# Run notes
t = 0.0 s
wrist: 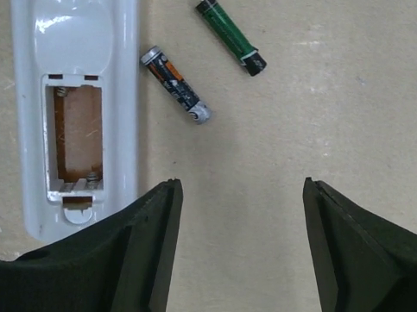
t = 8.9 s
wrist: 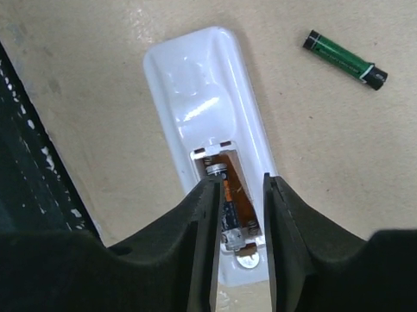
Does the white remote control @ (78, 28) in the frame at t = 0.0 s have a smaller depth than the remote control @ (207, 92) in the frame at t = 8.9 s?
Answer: Yes.
